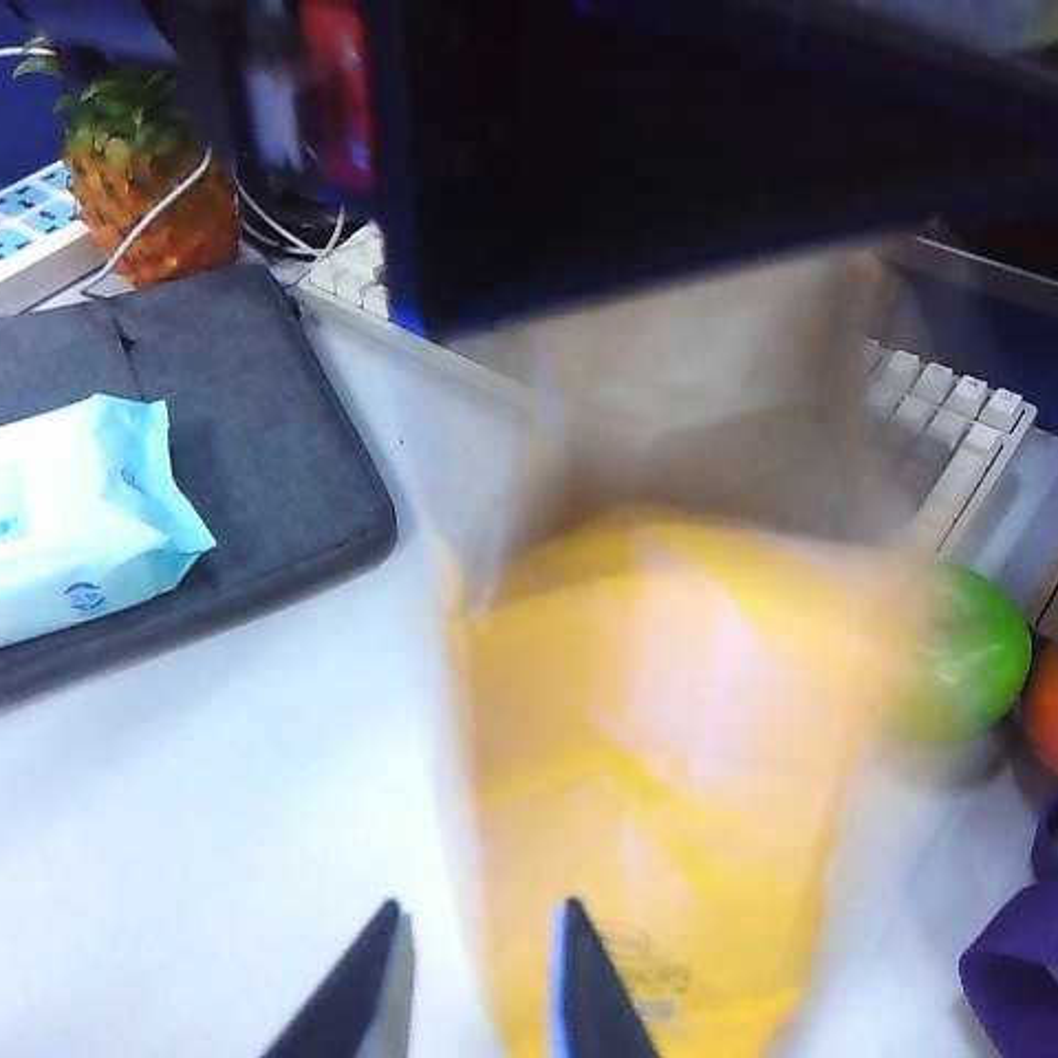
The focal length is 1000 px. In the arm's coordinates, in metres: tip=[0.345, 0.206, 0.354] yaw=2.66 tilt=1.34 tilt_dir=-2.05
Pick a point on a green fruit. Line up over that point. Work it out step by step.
Green fruit: at (970, 649)
Where the gripper would land: below the image
Error right in the image ≈ 0.172 m
Error up in the image ≈ 0.230 m
Image right, in the arm's axes = (cos(yaw), sin(yaw)) = (cos(2.66), sin(2.66)) = (-0.886, 0.463)
Image up, in the arm's axes = (-sin(yaw), cos(yaw)) = (-0.463, -0.886)
Move = error right * image right + error up * image up = 0.172 * (-0.886, 0.463) + 0.230 * (-0.463, -0.886) = (-0.259, -0.124) m
Target = tip + move = (0.345, 0.206) + (-0.259, -0.124) = (0.086, 0.082) m
Distance to move = sqrt((-0.259)^2 + (-0.124)^2) = 0.287 m
Lined up before moving (within 0.02 m)? 0.287 >= 0.02, so no
